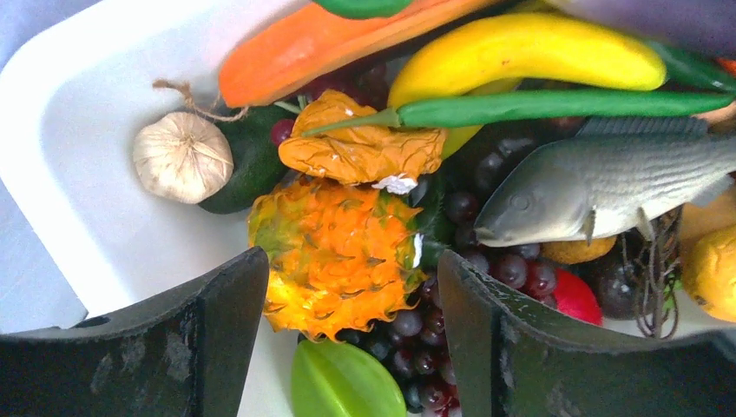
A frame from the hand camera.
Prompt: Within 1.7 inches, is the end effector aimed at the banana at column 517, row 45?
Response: no

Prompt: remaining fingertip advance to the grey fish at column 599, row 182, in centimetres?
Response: 6.5 centimetres

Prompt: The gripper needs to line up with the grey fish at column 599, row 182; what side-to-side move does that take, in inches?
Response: right: 5.4 inches

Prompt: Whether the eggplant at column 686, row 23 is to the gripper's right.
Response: yes

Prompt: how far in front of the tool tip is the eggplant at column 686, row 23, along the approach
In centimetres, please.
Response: 10.0 centimetres

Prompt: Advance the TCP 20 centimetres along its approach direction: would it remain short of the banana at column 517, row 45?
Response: no

